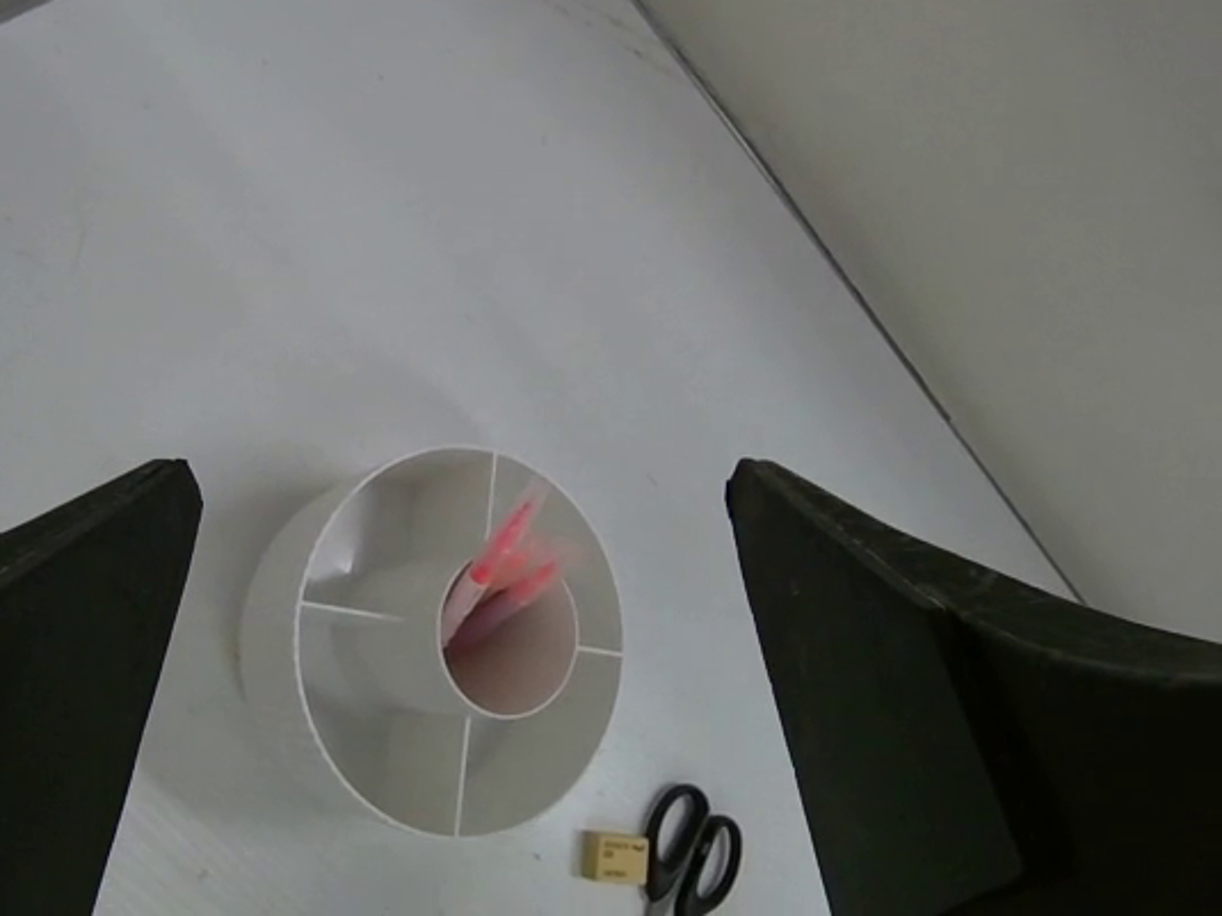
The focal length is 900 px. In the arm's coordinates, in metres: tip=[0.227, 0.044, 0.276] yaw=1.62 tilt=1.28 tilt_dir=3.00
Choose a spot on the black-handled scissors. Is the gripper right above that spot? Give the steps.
Black-handled scissors: at (677, 857)
Going straight down, the gripper lands at: (139, 605)
Offset right in the image ≈ 0.288 m
Offset up in the image ≈ -0.122 m
Image right, in the arm's axes = (cos(yaw), sin(yaw)) = (cos(1.62), sin(1.62)) = (-0.049, 0.999)
Image up, in the arm's axes = (-sin(yaw), cos(yaw)) = (-0.999, -0.049)
Move = offset right * image right + offset up * image up = 0.288 * (-0.049, 0.999) + (-0.122) * (-0.999, -0.049) = (0.108, 0.294) m
Goal = tip + move = (0.227, 0.044) + (0.108, 0.294) = (0.335, 0.338) m
Length of the move = sqrt(0.108^2 + 0.294^2) = 0.313 m
Lined up (within 0.02 m)? 0.313 >= 0.02, so no
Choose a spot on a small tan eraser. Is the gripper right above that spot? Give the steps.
Small tan eraser: at (615, 857)
Going straight down, the gripper lands at: (139, 605)
Offset right in the image ≈ 0.241 m
Offset up in the image ≈ -0.116 m
Image right, in the arm's axes = (cos(yaw), sin(yaw)) = (cos(1.62), sin(1.62)) = (-0.049, 0.999)
Image up, in the arm's axes = (-sin(yaw), cos(yaw)) = (-0.999, -0.049)
Move = offset right * image right + offset up * image up = 0.241 * (-0.049, 0.999) + (-0.116) * (-0.999, -0.049) = (0.104, 0.246) m
Goal = tip + move = (0.227, 0.044) + (0.104, 0.246) = (0.331, 0.290) m
Length of the move = sqrt(0.104^2 + 0.246^2) = 0.267 m
Lined up (within 0.02 m)? 0.267 >= 0.02, so no
